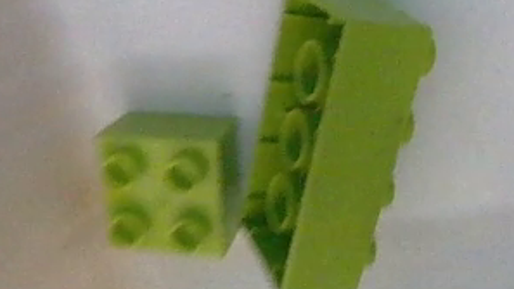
(1) Does the lime green brick seen at (x=168, y=163) measure over 2 centimeters across?
[a] No [b] Yes
Solution: [b] Yes
(2) Would the lime green brick seen at (x=168, y=163) have to shift to the right or to the left to be centred horizontally in the shot?
[a] left [b] right
Solution: [b] right
